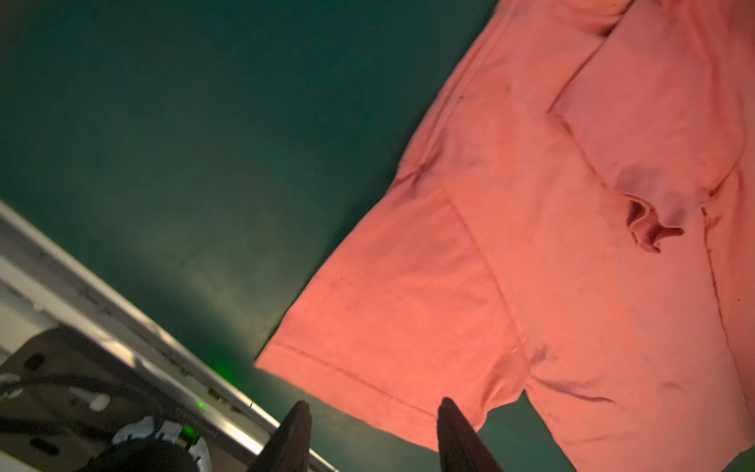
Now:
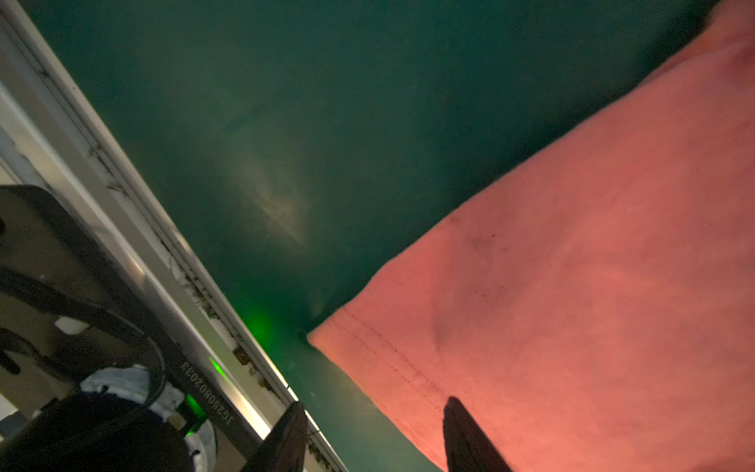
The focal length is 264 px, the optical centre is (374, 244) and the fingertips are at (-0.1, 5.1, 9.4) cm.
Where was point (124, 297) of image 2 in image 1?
[129, 377]
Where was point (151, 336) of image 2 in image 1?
[153, 395]
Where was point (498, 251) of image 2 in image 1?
[347, 282]
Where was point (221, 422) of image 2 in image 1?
[210, 437]
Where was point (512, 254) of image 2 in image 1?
[354, 285]
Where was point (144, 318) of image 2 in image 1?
[145, 386]
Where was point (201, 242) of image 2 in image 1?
[173, 328]
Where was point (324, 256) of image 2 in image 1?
[253, 316]
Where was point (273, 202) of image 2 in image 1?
[215, 295]
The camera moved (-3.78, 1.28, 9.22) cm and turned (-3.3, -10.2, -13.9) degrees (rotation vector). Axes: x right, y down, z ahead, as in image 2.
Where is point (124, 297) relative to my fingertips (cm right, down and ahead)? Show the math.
In image 1: (129, 377)
Lens distortion: small
Corrected for the turn = (129, 377) rotated by (3.3, 10.2, 13.9) degrees = (190, 295)
Parallax in x = 190 - 124 = 66 px
Pixels from centre = 190 - 374 = -184 px
Depth = (focal length * move right - pixels from centre * move ahead) / parallax = (264 * (-3.78) - (-184) * 9.22) / 66 = (-997.92 - (-1696.48)) / 66 = 698.56 / 66 = 10.6 cm
Right of the camera: about -10.1 cm
Down from the camera: about 1.9 cm
From the fingertips = (right, down, depth) - fingertips = (-10.1, 1.9, 10.6) - (-0.1, 5.1, 9.4) = (-10.0, -3.2, 1.2) cm
Between the fingers? no
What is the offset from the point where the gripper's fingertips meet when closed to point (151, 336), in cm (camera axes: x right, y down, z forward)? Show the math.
In image 1: (153, 395)
Lens distortion: small
Corrected for the turn = (153, 395) rotated by (3.3, 10.2, 13.9) degrees = (204, 315)
Parallax in x = 204 - 151 = 53 px
Pixels from centre = 204 - 374 = -170 px
Depth = (focal length * move right - pixels from centre * move ahead) / parallax = (264 * (-3.78) - (-170) * 9.22) / 53 = (-997.92 - (-1567.4)) / 53 = 569.48 / 53 = 10.7 cm
Right of the camera: about -9.0 cm
Down from the camera: about 3.5 cm
From the fingertips = (right, down, depth) - fingertips = (-9.0, 3.5, 10.7) - (-0.1, 5.1, 9.4) = (-8.9, -1.6, 1.3) cm
Between the fingers? no
